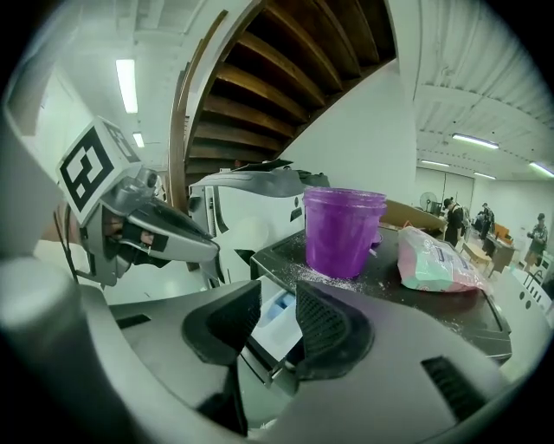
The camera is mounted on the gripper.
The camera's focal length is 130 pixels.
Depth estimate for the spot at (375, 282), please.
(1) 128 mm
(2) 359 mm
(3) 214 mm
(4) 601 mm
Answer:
3
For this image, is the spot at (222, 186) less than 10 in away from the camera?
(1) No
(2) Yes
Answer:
1
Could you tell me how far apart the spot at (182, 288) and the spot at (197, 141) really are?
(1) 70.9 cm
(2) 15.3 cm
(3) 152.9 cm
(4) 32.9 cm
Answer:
3
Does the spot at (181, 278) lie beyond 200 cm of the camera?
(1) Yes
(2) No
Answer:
2
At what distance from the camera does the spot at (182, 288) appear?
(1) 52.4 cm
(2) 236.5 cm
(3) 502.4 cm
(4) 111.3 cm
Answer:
4
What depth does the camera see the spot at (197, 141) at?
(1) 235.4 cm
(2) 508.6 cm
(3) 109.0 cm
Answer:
3
